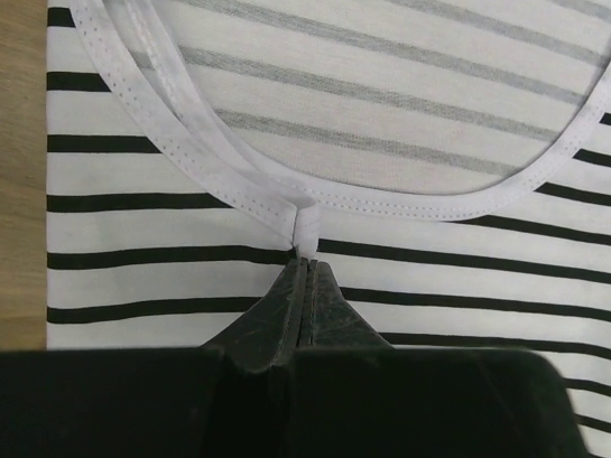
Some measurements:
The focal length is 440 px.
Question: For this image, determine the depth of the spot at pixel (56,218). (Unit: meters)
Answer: 0.152 meters

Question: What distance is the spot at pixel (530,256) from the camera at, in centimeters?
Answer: 19.5 centimeters

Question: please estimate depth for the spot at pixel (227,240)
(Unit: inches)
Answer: 6.5 inches

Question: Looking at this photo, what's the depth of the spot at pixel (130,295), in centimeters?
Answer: 16.1 centimeters

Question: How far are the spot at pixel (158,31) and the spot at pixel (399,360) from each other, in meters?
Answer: 0.146 meters

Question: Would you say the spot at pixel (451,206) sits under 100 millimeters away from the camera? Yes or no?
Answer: no

